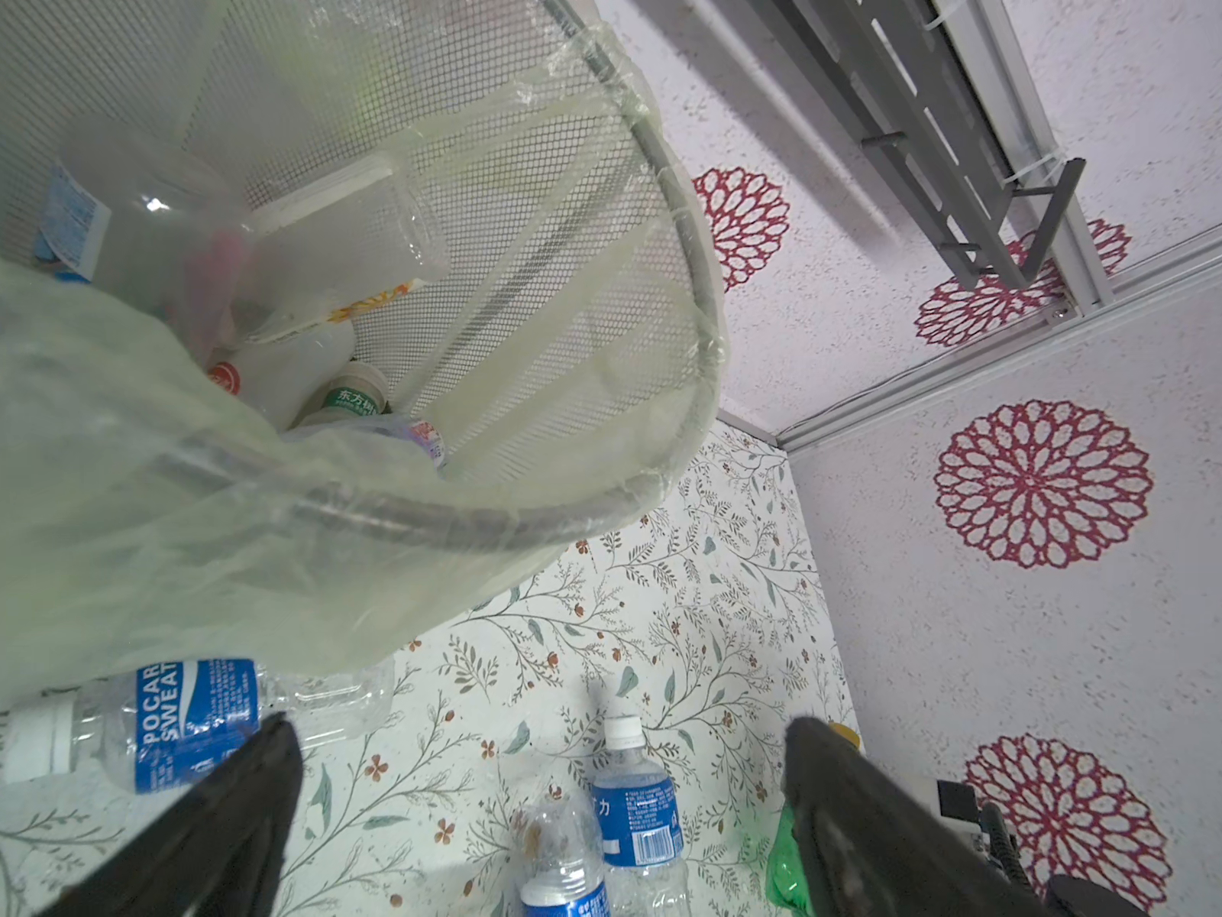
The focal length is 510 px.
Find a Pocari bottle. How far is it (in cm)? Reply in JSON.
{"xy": [635, 807], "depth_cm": 36.5}
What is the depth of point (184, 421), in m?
0.075
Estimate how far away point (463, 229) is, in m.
0.297
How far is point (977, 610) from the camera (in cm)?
66.3
